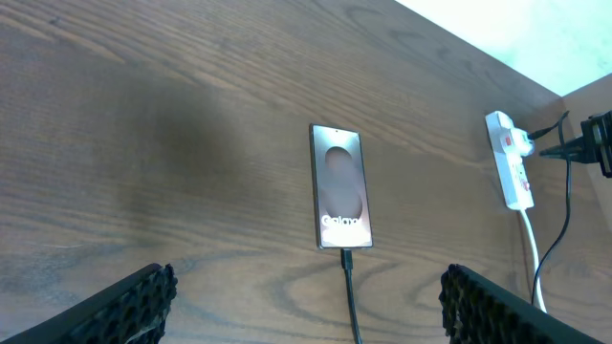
(1) How long is the phone, as best you can tell? Use a full sentence.
Solution: In the real world, the longest dimension of the phone is about 15.9 centimeters.
(2) what depth is the white adapter at
Use a full sentence.
Solution: The camera is separated from the white adapter by 58.7 centimeters.
(3) How far does the phone lie from the point of view of this shot? Use a full sentence.
Solution: The depth of the phone is 41.1 centimeters.
